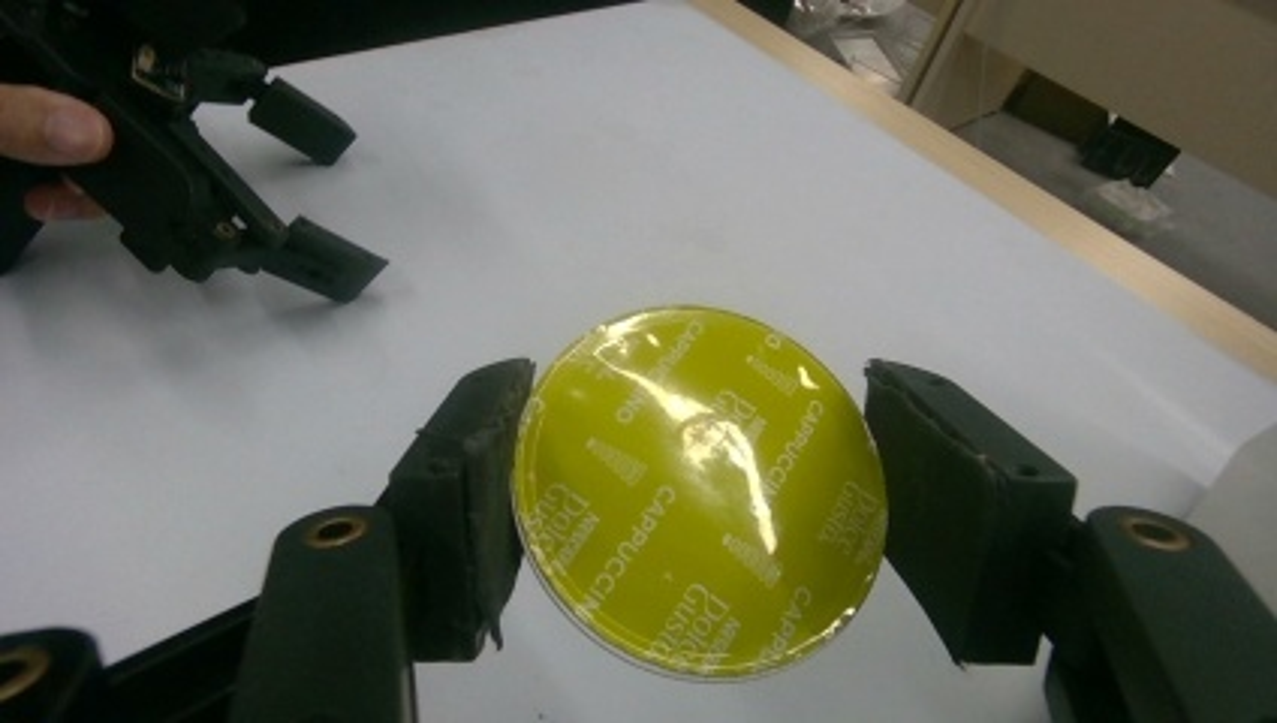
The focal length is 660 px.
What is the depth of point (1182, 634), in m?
0.053
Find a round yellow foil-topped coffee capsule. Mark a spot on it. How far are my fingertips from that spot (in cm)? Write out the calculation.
Where the fingertips would meet: at (688, 411), depth ≈ 11.2 cm
Round yellow foil-topped coffee capsule: at (703, 498), depth ≈ 8.4 cm
Ahead = object depth − fingertip depth = 8.4 − 11.2 = -2.8 cm
Right of the fingertips ≈ 0.0 cm
Down from the fingertips ≈ 0.9 cm
Total distance = √(ahead² + right² + down²) = √((-2.8)² + 0.0² + 0.9²) = 2.9 cm
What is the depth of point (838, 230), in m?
0.345
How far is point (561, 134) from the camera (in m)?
0.360
